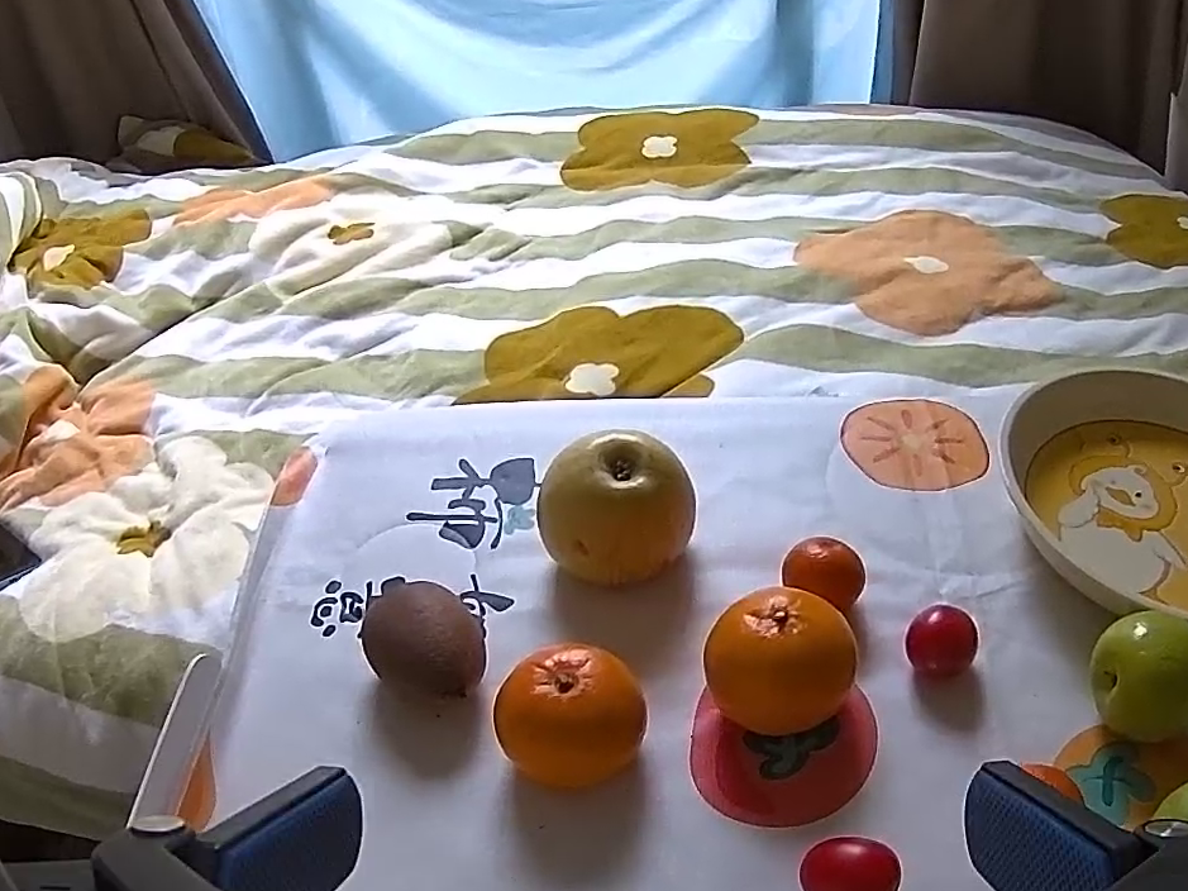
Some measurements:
Question: What's the z-distance of the flowered quilt at (98, 358) from the camera?
A) 54.0 cm B) 29.4 cm C) 99.2 cm D) 182.2 cm
Answer: C) 99.2 cm

Question: The kiwi at (421, 639) less wide than 9.2 cm?
A) Yes B) No
Answer: A) Yes

Question: Please tell me the depth of the kiwi at (421, 639) as seen from the camera.
A) 38.7 cm B) 27.5 cm C) 19.5 cm D) 13.8 cm
Answer: A) 38.7 cm

